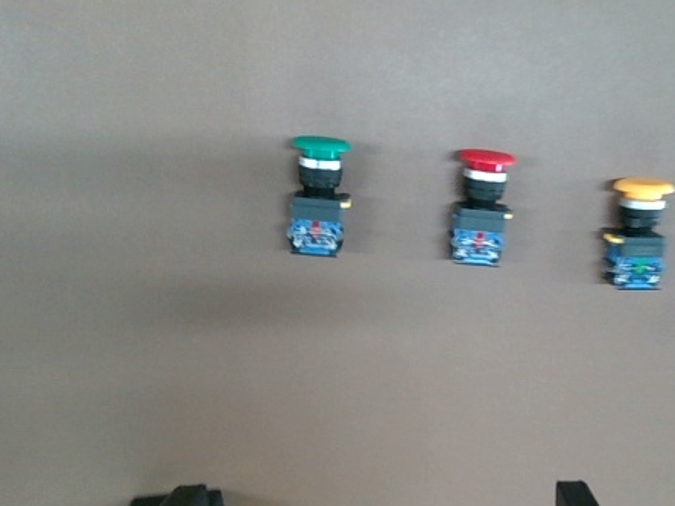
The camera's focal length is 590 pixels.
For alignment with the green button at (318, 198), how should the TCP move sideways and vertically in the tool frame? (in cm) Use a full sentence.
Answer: The lateral and vertical move bringing the gripper in line with the green button at (318, 198) is 5.5 centimeters to the left and 8.6 centimeters up.
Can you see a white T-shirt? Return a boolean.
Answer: false
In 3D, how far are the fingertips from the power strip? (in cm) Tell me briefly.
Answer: This photo doesn't show any power strip.
